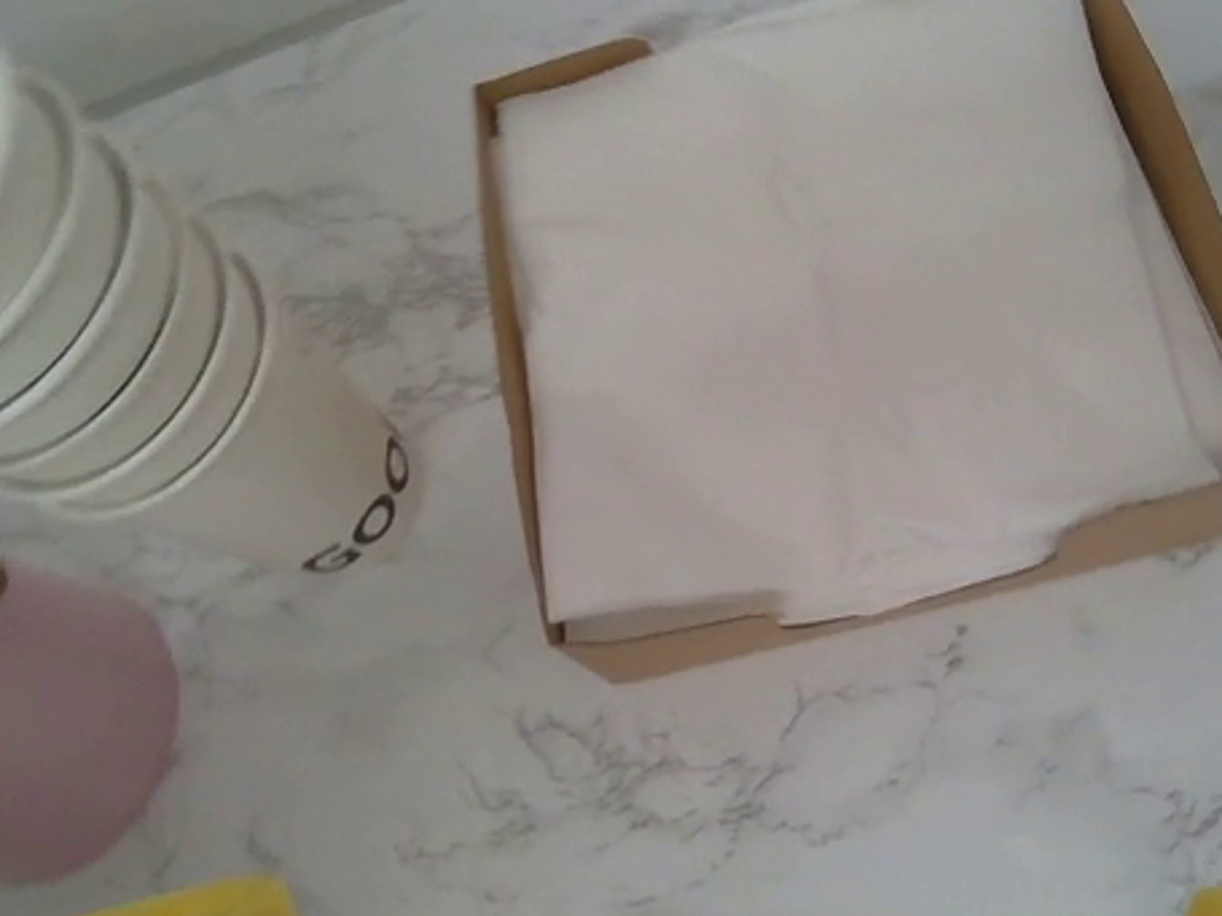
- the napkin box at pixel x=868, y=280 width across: 214 mm.
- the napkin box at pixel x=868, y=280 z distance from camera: 324 mm.
